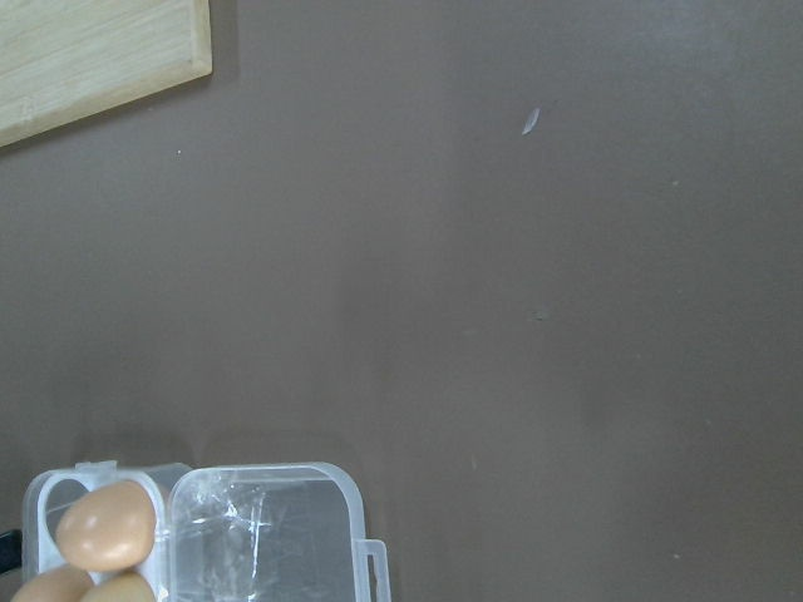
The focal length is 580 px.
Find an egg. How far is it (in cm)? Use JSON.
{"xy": [104, 533], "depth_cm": 28.6}
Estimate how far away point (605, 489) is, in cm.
25.2
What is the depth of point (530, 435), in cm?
26.6
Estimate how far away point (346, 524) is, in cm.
29.5
